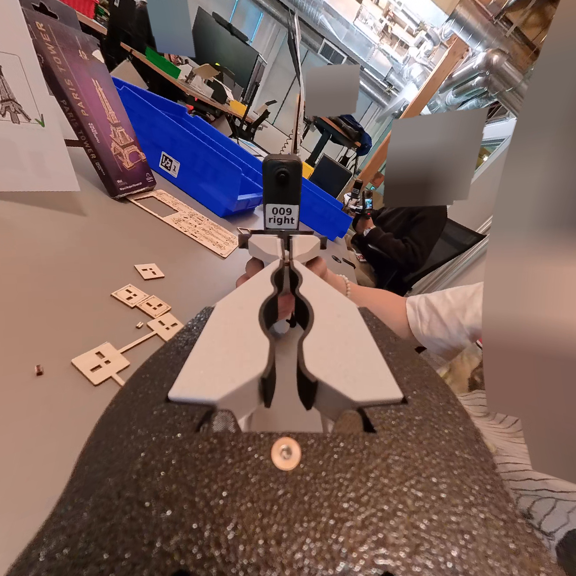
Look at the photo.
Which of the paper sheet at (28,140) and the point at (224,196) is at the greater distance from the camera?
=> the point at (224,196)
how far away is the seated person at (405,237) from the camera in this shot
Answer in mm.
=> 1106 millimeters
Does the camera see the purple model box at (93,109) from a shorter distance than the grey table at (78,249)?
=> no
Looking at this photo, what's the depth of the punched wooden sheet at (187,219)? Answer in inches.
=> 16 inches
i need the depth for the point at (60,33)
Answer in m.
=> 0.27 meters
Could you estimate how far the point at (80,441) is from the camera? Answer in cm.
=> 14 centimeters
